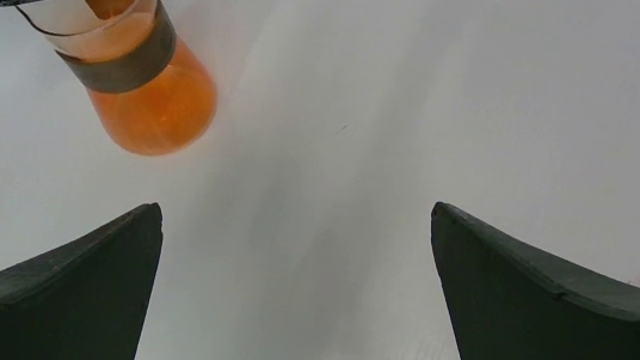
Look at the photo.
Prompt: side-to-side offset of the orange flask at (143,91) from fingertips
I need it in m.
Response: left: 0.095 m

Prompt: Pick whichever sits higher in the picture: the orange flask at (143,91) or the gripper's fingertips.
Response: the orange flask at (143,91)

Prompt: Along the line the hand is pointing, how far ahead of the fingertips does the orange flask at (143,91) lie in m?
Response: 0.136 m

